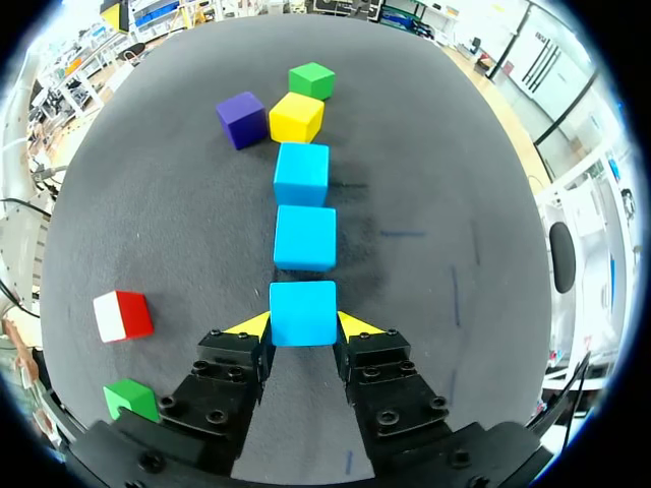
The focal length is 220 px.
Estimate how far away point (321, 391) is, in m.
0.11
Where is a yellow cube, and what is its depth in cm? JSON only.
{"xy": [297, 116], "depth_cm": 12.8}
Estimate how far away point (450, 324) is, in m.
0.12
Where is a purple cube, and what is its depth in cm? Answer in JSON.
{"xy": [242, 116], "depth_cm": 12.7}
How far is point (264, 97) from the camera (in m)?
0.17
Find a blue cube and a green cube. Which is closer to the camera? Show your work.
Blue cube: at (301, 305), depth: about 9.1 cm
Green cube: at (310, 80), depth: about 14.5 cm
Depths: 9.1 < 14.5
Closer to the camera: blue cube
